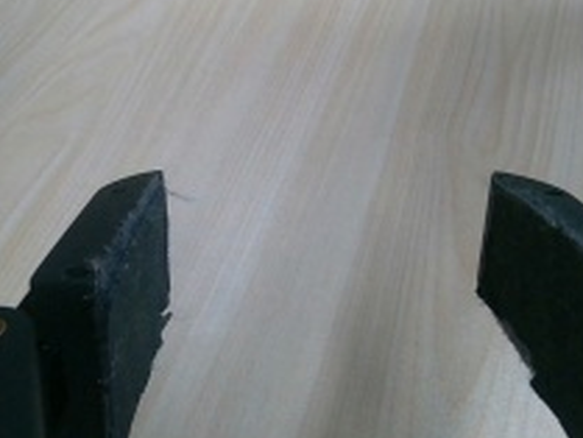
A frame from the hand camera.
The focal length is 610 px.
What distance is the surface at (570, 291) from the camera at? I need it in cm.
Estimated at 8.2cm.
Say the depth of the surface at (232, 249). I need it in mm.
205mm, roughly.
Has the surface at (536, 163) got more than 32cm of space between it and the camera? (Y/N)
N
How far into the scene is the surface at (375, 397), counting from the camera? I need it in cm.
Roughly 17.3cm from the viewpoint.
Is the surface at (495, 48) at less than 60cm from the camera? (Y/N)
Y
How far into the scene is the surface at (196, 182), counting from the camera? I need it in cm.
22.3cm or so.
